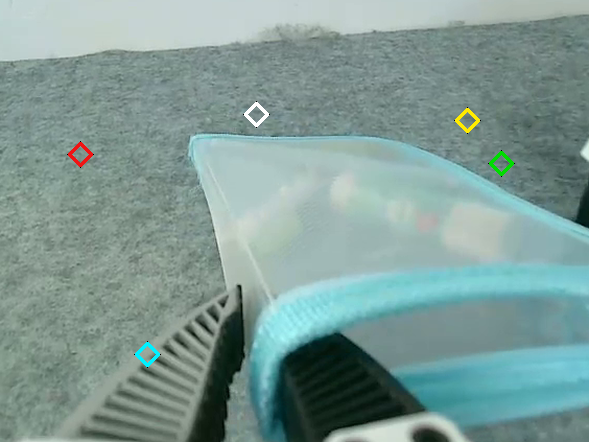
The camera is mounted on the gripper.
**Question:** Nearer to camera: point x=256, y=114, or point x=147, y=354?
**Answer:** point x=147, y=354

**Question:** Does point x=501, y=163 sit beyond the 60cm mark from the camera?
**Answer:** no

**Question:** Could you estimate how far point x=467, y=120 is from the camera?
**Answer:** approx. 31.5cm

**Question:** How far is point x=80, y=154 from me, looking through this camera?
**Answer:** approx. 29.6cm

